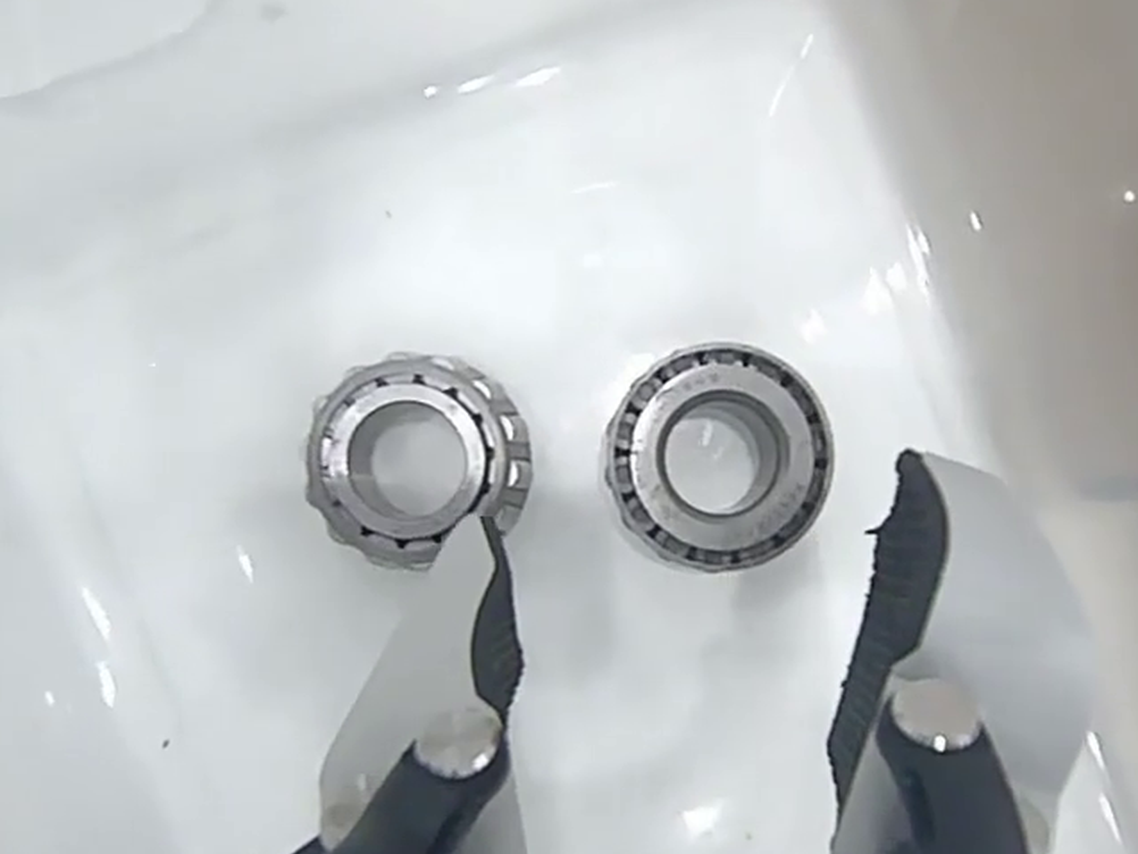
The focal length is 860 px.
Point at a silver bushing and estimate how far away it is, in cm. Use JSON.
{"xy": [392, 510], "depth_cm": 14.5}
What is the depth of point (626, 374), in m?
0.156
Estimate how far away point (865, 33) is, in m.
0.151
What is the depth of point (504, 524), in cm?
15.0
